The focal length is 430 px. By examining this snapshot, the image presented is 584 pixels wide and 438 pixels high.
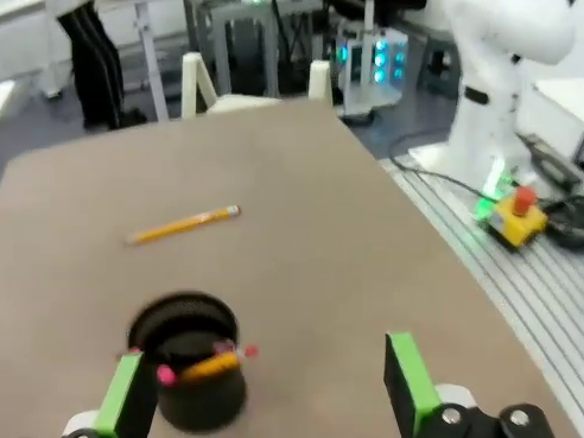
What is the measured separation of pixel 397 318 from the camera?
0.431 m

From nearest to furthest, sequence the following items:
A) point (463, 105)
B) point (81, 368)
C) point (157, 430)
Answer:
point (157, 430), point (81, 368), point (463, 105)

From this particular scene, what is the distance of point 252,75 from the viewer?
272.4 cm

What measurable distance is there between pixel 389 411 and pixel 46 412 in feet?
1.060

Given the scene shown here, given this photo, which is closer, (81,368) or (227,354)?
(227,354)

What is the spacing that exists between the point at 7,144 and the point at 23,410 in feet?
9.787

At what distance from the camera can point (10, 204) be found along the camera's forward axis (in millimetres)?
569

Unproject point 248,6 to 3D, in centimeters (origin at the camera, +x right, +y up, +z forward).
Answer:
(-20.8, 109.3, 202.5)

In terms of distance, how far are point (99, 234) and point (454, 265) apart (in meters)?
0.446

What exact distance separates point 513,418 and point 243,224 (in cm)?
46.3

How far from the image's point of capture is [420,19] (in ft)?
11.702

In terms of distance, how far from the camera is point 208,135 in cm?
70.5

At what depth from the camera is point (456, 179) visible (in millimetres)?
797

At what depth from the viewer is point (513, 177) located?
0.770 m

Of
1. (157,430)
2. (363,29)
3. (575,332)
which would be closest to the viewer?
(157,430)

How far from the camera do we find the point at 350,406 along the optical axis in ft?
1.177

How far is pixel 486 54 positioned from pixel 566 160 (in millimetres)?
438

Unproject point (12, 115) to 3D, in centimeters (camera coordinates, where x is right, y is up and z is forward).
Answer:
(-228.1, 87.7, 295.6)

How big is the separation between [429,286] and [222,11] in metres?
1.952

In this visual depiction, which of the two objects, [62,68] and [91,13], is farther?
[62,68]

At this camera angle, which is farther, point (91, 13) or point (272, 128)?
point (91, 13)

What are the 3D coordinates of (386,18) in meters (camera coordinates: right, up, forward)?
(0.712, 1.479, 2.907)

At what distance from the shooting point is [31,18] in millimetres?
2937
